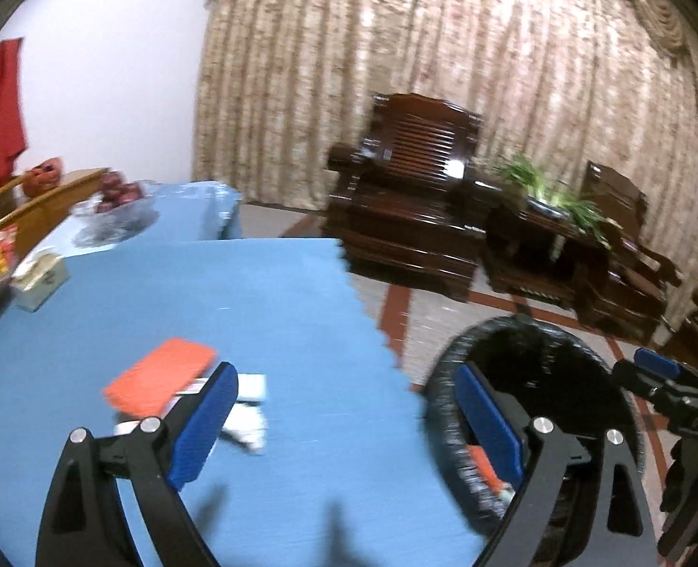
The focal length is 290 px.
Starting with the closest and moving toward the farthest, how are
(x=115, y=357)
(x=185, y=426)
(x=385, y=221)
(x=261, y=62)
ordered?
(x=185, y=426) < (x=115, y=357) < (x=385, y=221) < (x=261, y=62)

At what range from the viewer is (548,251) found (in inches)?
67.52

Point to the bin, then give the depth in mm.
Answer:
[534,324], 369 mm

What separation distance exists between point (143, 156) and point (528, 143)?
2740 millimetres

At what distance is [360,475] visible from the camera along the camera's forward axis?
21.2 cm

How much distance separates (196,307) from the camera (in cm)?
37.0

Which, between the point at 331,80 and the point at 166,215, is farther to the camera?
the point at 331,80

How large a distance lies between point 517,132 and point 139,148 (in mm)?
2650

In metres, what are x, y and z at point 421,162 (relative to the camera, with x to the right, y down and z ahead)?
(0.459, -0.762, 1.683)

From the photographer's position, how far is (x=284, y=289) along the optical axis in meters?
0.434

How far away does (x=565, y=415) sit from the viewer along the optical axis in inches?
13.74

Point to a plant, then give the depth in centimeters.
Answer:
(549, 201), 132.6 centimeters

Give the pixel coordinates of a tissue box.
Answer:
[41, 282]

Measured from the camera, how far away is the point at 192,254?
0.473 m

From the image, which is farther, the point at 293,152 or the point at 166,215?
the point at 293,152

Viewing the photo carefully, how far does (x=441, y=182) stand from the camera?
1.670 m

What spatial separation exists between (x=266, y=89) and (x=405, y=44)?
1.090 m

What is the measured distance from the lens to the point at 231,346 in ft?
1.058

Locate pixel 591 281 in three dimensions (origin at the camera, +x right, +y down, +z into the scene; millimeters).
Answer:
(1489, -20, 1322)

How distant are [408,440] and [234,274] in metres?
0.355

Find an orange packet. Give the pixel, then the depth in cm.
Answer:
(161,381), 22.1 cm

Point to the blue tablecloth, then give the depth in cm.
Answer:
[275, 310], 39.1 cm
